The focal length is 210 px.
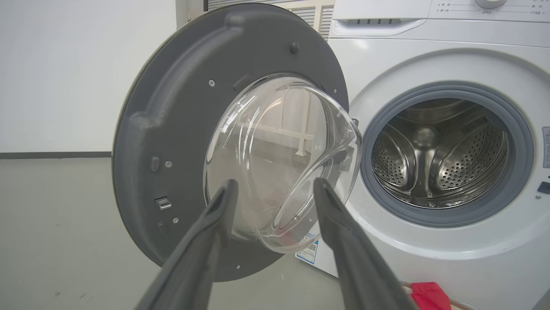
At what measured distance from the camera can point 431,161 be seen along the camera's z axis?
0.790 metres

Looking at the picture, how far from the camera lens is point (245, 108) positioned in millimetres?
285

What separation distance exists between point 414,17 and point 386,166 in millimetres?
586

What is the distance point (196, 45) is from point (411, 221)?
618 millimetres

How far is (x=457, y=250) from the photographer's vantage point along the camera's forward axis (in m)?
0.508

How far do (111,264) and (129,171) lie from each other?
722 millimetres

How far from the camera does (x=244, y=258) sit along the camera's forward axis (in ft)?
1.274

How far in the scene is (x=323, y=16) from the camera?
3.893 ft

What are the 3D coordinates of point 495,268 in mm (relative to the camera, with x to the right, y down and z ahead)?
(509, 237, 462)

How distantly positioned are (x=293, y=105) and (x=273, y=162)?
0.095 metres

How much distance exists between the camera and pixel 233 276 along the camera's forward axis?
0.384 meters

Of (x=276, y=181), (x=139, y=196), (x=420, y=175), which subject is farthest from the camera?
(x=420, y=175)

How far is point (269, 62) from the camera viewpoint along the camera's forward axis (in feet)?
0.968

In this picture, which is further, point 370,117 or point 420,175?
point 420,175

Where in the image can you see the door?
(171,142)

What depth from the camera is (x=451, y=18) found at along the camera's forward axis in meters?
0.391

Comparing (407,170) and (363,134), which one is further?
(407,170)

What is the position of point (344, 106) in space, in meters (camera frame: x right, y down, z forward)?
(0.153, -0.135, 0.469)

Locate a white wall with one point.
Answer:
(64, 72)
